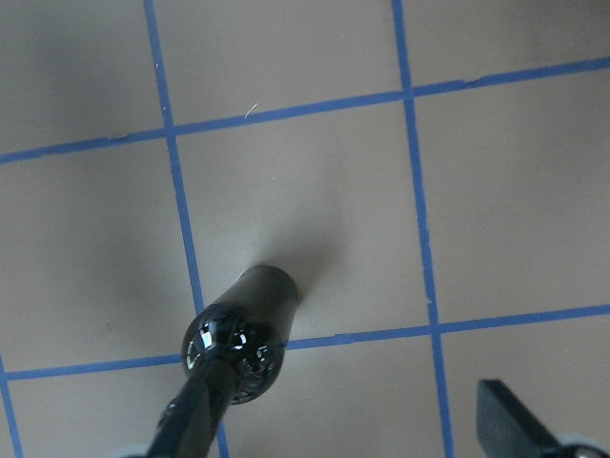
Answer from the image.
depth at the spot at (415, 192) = 437 millimetres
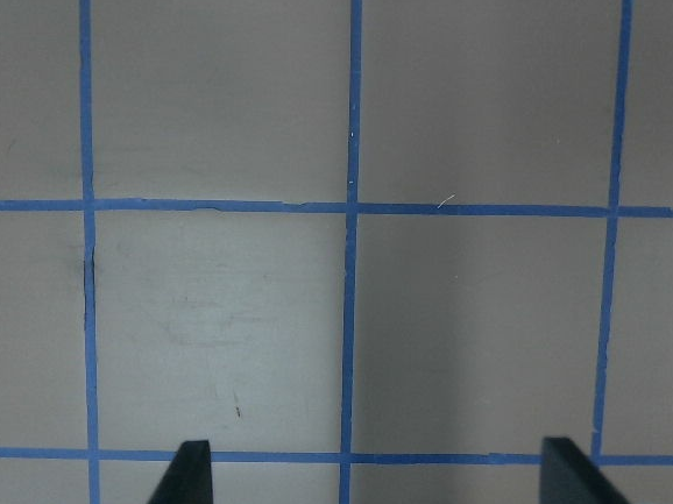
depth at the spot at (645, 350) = 510 millimetres
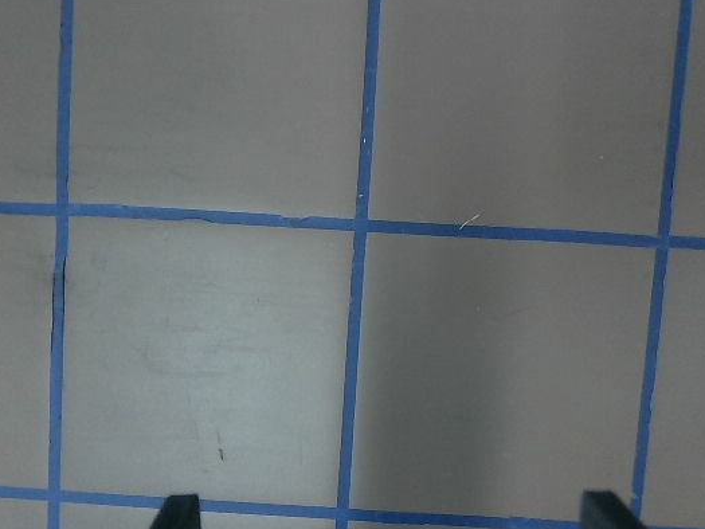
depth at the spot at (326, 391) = 505 millimetres
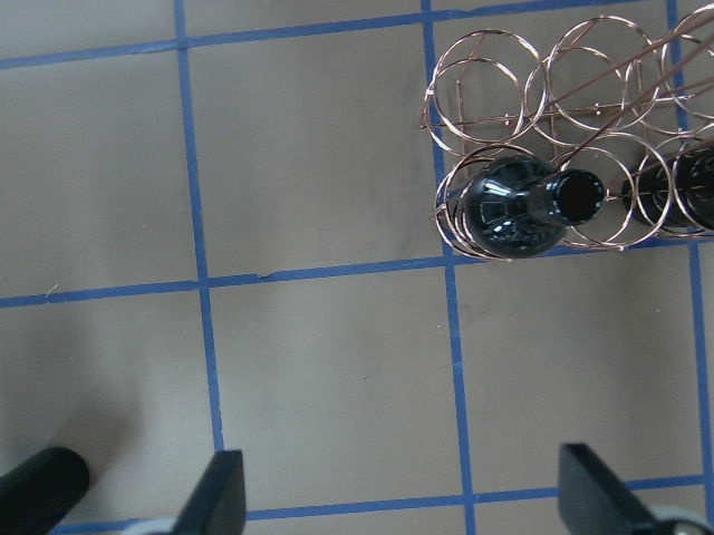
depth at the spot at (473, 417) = 511 millimetres
